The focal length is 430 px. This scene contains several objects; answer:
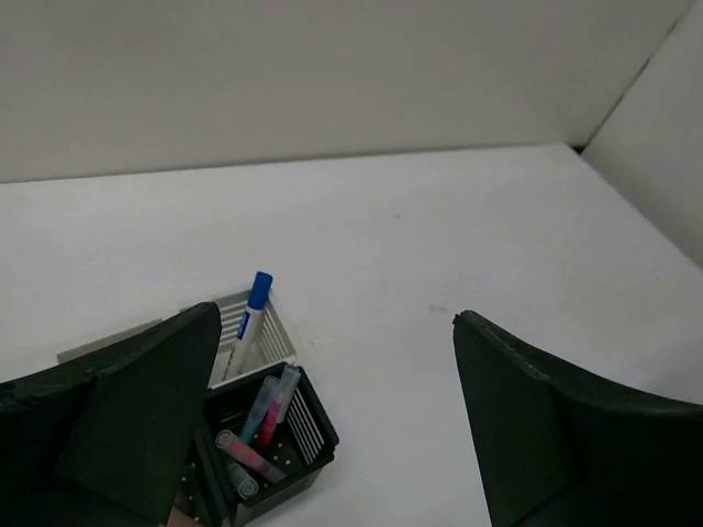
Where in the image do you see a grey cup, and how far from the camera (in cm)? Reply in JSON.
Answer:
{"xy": [272, 325], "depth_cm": 38.9}

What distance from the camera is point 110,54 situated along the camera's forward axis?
454 millimetres

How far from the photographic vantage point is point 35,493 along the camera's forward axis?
0.067m

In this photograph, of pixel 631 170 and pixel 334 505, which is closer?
pixel 334 505

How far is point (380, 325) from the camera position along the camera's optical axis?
0.521m

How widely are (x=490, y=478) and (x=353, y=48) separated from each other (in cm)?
57.0

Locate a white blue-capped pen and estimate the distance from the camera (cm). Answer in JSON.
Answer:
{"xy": [253, 309], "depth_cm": 37.4}

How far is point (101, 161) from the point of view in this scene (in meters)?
0.548

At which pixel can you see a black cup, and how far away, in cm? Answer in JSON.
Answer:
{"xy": [313, 434], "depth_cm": 34.5}

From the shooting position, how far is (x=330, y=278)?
1.801 ft

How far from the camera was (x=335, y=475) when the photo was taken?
0.399m

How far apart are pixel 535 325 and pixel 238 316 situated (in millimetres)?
396

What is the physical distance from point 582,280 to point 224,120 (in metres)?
0.579

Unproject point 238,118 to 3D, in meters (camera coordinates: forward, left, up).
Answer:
(0.578, 0.152, 0.201)

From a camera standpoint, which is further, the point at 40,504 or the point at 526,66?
the point at 526,66

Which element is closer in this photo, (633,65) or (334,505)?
(334,505)

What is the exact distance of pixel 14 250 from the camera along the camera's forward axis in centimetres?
46.6

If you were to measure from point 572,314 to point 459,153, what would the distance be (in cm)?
36.8

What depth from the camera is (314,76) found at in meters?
0.574

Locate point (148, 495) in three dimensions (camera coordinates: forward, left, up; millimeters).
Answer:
(101, 48, -54)
